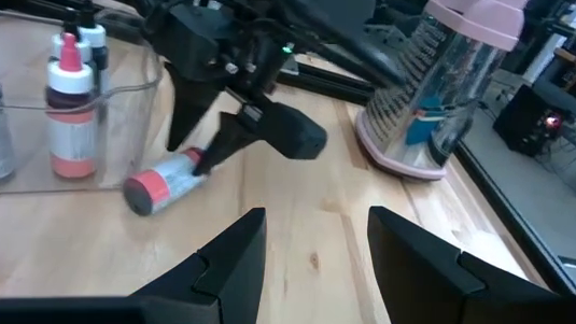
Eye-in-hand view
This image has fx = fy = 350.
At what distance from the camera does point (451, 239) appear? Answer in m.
~0.392 metres.
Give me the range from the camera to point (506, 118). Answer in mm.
~3243 millimetres.
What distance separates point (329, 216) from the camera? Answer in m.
~0.364 metres.
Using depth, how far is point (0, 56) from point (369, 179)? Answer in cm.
~46.9 centimetres.
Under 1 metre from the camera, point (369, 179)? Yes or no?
Yes.
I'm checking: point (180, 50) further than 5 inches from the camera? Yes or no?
Yes.
